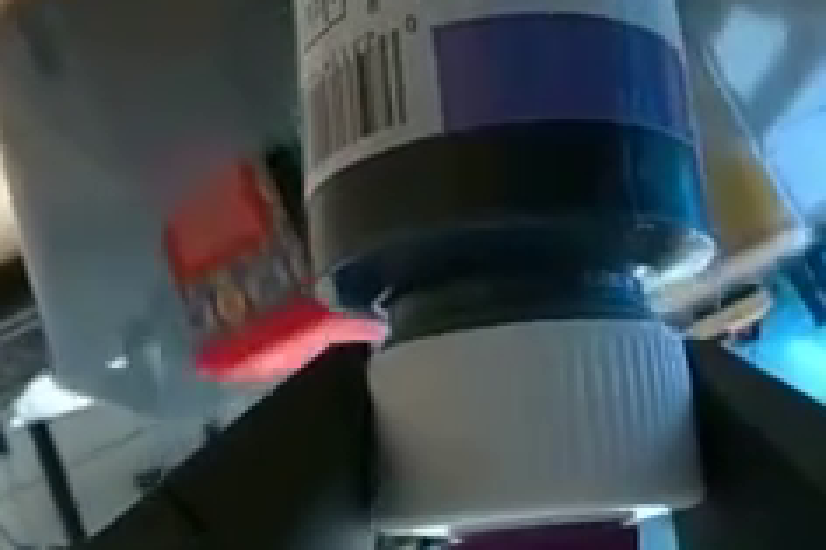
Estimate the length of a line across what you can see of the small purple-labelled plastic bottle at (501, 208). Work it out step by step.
Physical size ≈ 3.2 cm
Opposite edges: (310, 224), (704, 192)
Size in pixels = sqrt((704 - 310)^2 + (224 - 192)^2) = 395 px
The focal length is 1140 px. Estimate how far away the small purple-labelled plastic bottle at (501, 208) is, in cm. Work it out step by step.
Distance = focal length * physical size / size in pixels = 1140 * 3.2 / 395 = 9.2 cm
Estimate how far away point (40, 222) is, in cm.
23.5
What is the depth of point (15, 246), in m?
0.376
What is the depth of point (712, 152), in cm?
29.8
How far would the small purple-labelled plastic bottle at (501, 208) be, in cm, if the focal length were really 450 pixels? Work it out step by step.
Distance = focal length * physical size / size in pixels = 450 * 3.2 / 395 = 3.6 cm
